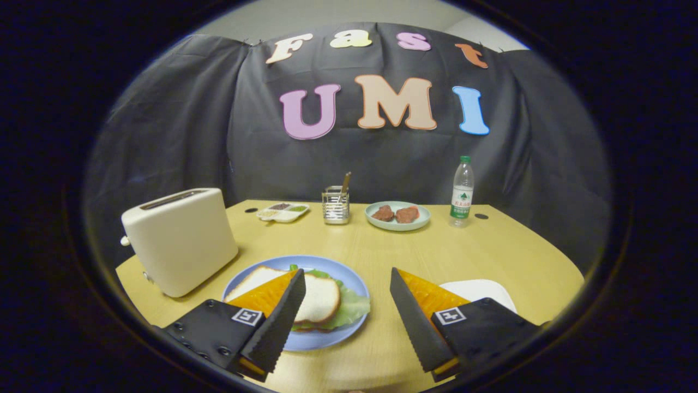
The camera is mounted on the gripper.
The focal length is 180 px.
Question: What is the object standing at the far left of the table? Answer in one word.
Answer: Toaster

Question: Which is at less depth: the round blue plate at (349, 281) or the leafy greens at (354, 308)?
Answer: The leafy greens

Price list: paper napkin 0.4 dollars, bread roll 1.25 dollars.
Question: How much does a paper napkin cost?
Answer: 0.4 dollars

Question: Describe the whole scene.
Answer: A two-fingered gripper reaches over a light wooden table set with food and kitchen items, including a sandwich on a blue plate, a toaster, a bottle and a plate of brown pieces of food. Behind the table hangs a dark cloth with colourful letters on it.

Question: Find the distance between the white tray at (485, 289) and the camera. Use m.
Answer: 0.195 meters

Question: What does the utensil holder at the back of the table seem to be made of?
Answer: It seems to be made of shiny metal.

